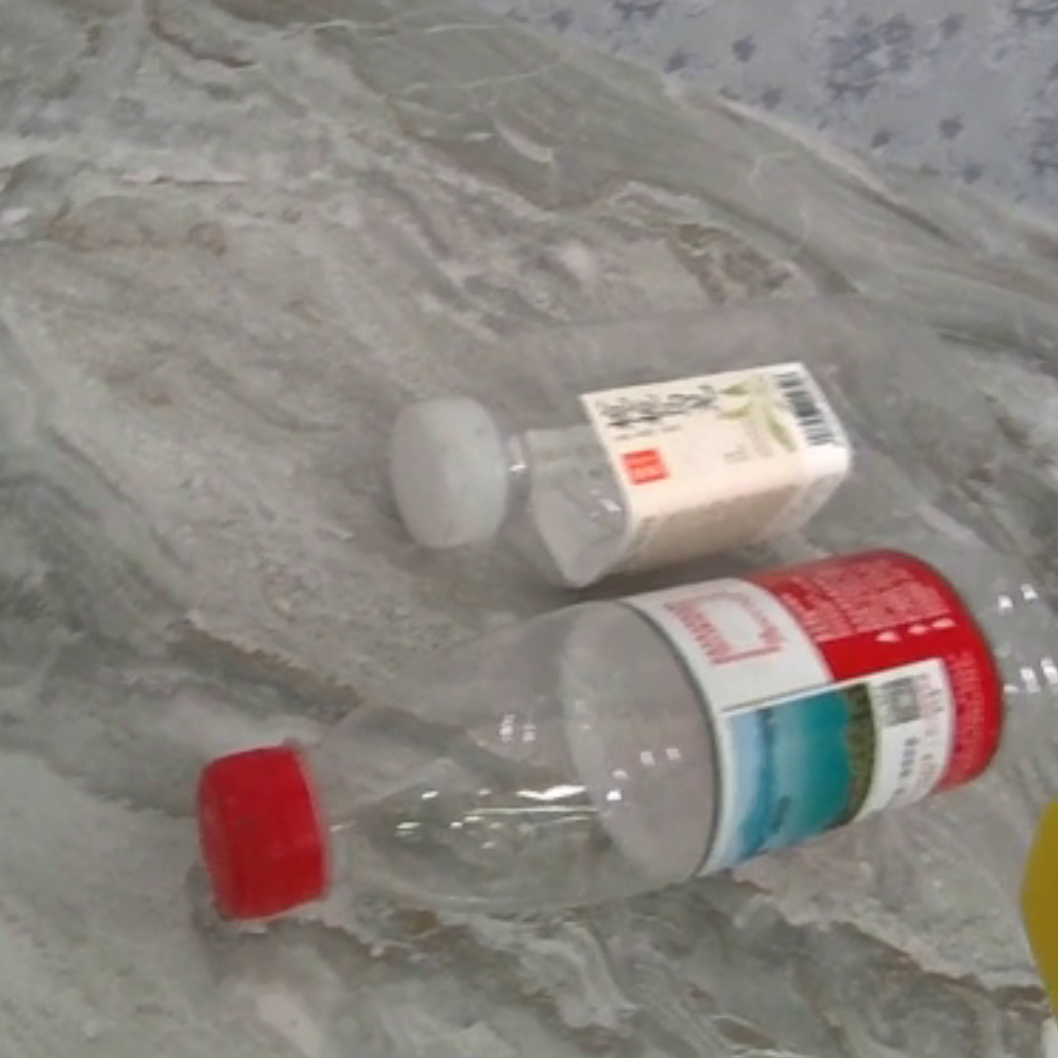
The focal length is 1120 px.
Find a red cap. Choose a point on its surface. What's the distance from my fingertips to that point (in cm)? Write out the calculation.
Where the fingertips would meet: at (469, 860), depth: about 9.3 cm
Red cap: at (259, 821), depth: about 21.4 cm
Forward = object depth - fingertip depth = 21.4 - 9.3 = 12.1 cm
Right of the fingertips: about -3.9 cm
Down from the fingertips: about 3.8 cm
Total distance = sqrt(forward^2 + right^2 + down^2) = sqrt(12.1^2 + (-3.9)^2 + 3.8^2) = 13.3 cm
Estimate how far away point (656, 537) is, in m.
0.303
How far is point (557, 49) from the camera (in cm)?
52.6
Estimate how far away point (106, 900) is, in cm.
23.6
